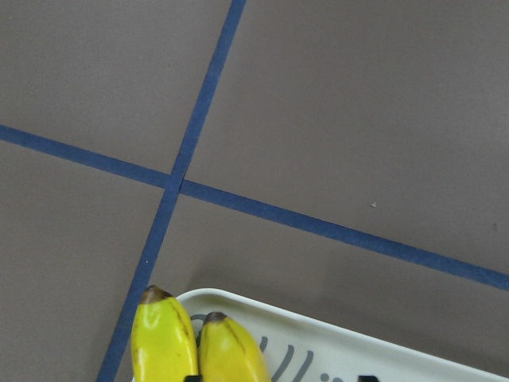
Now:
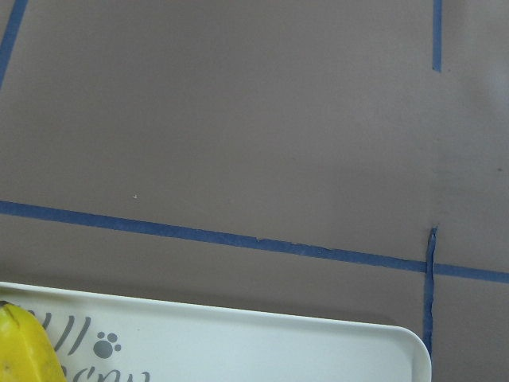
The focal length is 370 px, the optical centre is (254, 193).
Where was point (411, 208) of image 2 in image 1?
out of view
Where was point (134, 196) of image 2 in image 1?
[373, 205]
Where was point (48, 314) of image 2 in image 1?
[264, 338]
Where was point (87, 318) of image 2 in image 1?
[310, 352]
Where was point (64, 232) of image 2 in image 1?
[288, 238]
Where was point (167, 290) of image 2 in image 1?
[408, 333]
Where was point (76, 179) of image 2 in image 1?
[305, 175]
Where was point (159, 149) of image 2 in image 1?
[406, 148]
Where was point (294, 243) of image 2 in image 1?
out of view
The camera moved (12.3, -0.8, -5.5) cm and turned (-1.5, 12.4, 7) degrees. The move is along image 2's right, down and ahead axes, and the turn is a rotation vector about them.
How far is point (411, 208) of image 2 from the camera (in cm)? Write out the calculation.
In image 1: out of view, so can't triangulate
Estimated depth: about 35.4 cm
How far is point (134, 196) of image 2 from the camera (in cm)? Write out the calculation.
In image 1: (373, 205)
Lens distortion: small
Without the rotation = (373, 205) rotated by (1.5, -12.4, -7) degrees = (289, 186)
Shift in x = 289 - 134 = 155 px
Pixels from centre = 289 - 254 = 35 px
Depth = (focal length * move right - pixels from centre * move ahead) / shift = (370 * 12.3 - 35 * (-5.5)) / 155 = (4551 - (-192.5)) / 155 = 4743.5 / 155 = 30.6 cm
